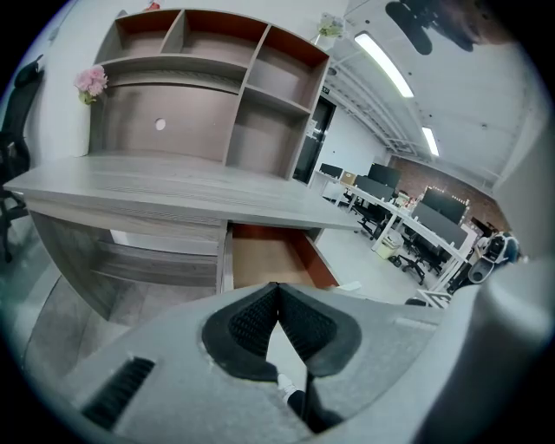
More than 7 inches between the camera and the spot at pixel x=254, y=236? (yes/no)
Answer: Yes
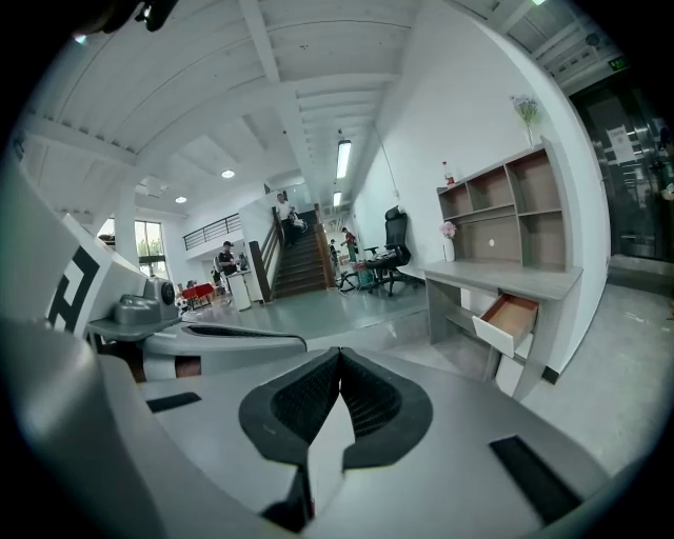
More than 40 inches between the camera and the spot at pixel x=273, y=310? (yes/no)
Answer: Yes
